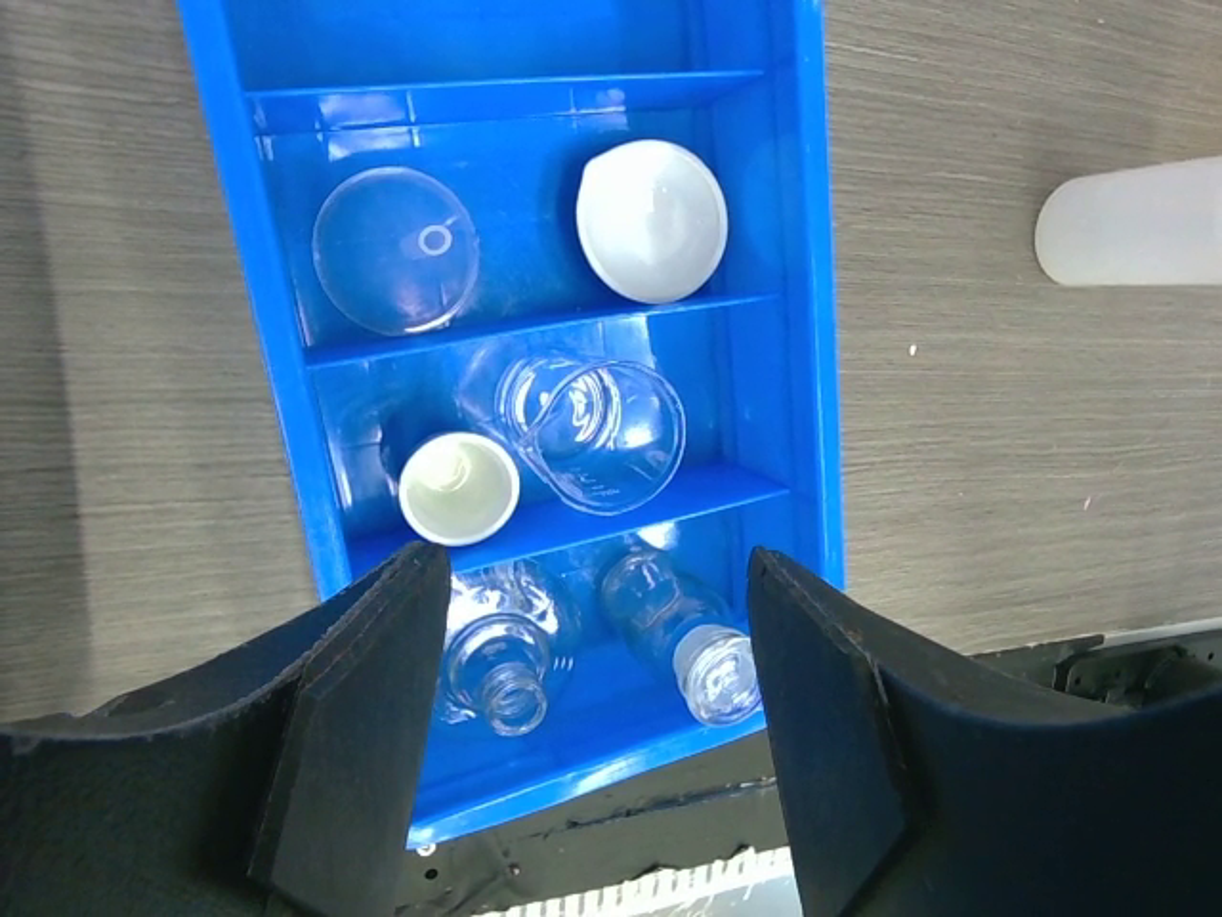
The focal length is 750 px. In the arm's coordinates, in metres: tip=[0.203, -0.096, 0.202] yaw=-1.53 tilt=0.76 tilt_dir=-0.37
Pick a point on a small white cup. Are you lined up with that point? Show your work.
Small white cup: pixel (461, 486)
Going straight down, the gripper lands at: (460, 439)
Gap right in the picture ≈ -0.001 m
Gap up in the picture ≈ -0.019 m
Picture right, in the arm's axes = (cos(yaw), sin(yaw)) = (cos(-1.53), sin(-1.53)) = (0.041, -0.999)
Picture up, in the arm's axes = (-sin(yaw), cos(yaw)) = (0.999, 0.041)
Move = gap right * picture right + gap up * picture up = -0.001 * (0.041, -0.999) + (-0.019) * (0.999, 0.041) = (-0.019, 0.000) m
Target = tip + move = (0.203, -0.096) + (-0.019, 0.000) = (0.184, -0.096) m
Length of the move = sqrt((-0.019)^2 + 0.000^2) = 0.019 m
Lined up (within 0.02 m)? 0.019 < 0.02, so yes
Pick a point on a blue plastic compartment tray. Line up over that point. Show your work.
Blue plastic compartment tray: pixel (489, 96)
Going straight down, the gripper lands at: (460, 439)
Gap right in the picture ≈ 0.013 m
Gap up in the picture ≈ 0.122 m
Picture right, in the arm's axes = (cos(yaw), sin(yaw)) = (cos(-1.53), sin(-1.53)) = (0.041, -0.999)
Picture up, in the arm's axes = (-sin(yaw), cos(yaw)) = (0.999, 0.041)
Move = gap right * picture right + gap up * picture up = 0.013 * (0.041, -0.999) + 0.122 * (0.999, 0.041) = (0.122, -0.008) m
Target = tip + move = (0.203, -0.096) + (0.122, -0.008) = (0.325, -0.104) m
Length of the move = sqrt(0.122^2 + (-0.008)^2) = 0.122 m
Already lined up (within 0.02 m)? 0.122 >= 0.02, so no
